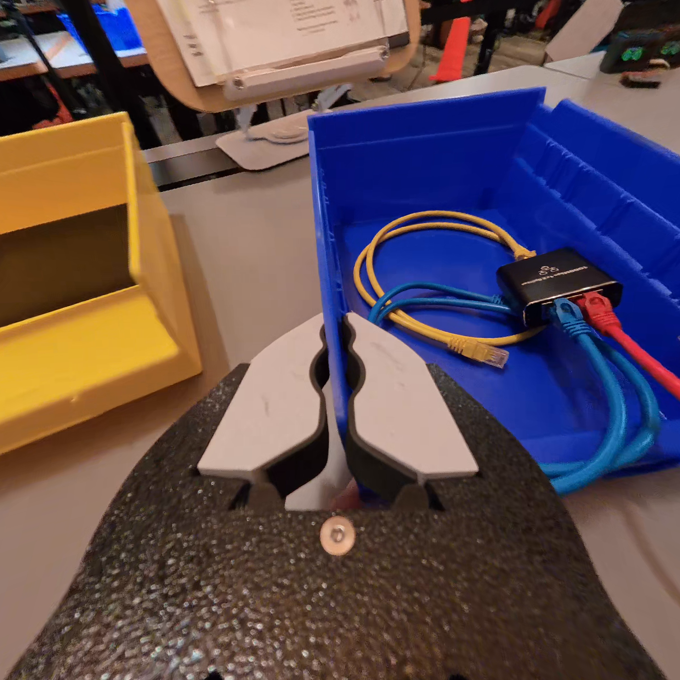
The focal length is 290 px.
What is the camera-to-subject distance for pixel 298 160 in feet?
1.43

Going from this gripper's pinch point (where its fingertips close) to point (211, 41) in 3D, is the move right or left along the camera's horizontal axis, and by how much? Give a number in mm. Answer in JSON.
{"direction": "left", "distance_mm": 136}

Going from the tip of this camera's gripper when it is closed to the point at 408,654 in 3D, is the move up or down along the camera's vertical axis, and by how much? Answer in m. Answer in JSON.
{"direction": "down", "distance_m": 0.052}

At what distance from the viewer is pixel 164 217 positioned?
1.012ft

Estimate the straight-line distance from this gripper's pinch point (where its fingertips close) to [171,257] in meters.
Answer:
0.21

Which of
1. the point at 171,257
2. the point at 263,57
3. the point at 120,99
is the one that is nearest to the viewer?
the point at 171,257

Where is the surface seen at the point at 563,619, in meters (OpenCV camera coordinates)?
(0.032, 0.040, 0.040)

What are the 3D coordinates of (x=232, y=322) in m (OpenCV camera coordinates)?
(-0.095, -0.016, 0.253)

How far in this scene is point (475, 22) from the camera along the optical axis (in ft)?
12.24

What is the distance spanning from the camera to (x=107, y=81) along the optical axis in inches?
22.49

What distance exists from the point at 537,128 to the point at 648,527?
0.30 metres

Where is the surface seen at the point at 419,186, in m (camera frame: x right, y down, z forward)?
(0.083, -0.162, 0.300)

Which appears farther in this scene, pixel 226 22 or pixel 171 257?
pixel 226 22

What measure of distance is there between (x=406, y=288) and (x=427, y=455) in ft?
0.61

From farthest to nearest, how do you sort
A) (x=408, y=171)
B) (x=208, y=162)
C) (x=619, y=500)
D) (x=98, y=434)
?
(x=208, y=162)
(x=408, y=171)
(x=98, y=434)
(x=619, y=500)

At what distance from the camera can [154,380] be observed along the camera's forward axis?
18.6cm

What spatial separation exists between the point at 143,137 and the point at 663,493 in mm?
980

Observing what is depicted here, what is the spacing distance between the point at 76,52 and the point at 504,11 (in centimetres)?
221.2

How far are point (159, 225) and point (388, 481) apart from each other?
11.33 inches

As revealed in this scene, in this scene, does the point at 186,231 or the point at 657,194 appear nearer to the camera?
the point at 657,194

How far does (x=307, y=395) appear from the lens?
0.08m

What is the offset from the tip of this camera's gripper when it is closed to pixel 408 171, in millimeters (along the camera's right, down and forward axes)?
(70, -159, 146)

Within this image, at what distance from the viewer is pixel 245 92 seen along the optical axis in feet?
1.06

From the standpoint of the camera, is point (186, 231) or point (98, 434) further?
point (186, 231)

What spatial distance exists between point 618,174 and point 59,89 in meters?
1.76

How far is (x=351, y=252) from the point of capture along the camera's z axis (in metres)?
0.29

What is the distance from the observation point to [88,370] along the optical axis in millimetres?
229
